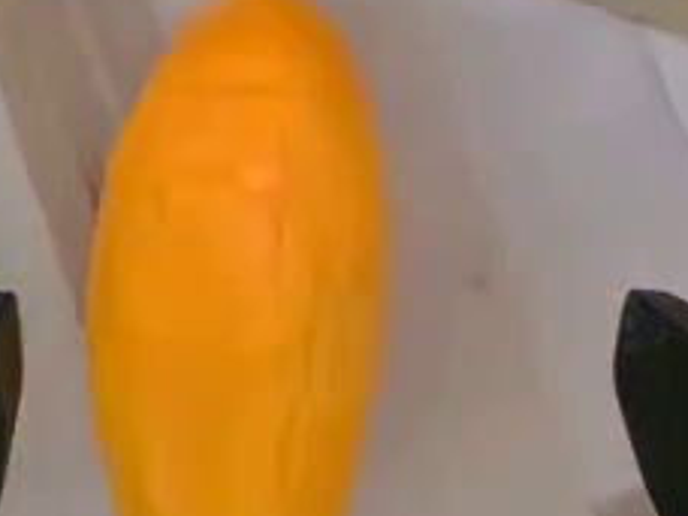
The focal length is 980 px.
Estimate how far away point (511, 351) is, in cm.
20.6
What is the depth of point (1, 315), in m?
0.100
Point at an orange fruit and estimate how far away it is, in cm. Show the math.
Position in the image: (236, 291)
Endpoints: (86, 309), (384, 309)
Size in pixels = 384 - 86 = 298 px
Actual size ≈ 5.2 cm
Depth = focal length * actual size / size in pixels = 980 * 5.2 / 298 = 17.1 cm
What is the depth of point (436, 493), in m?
0.206
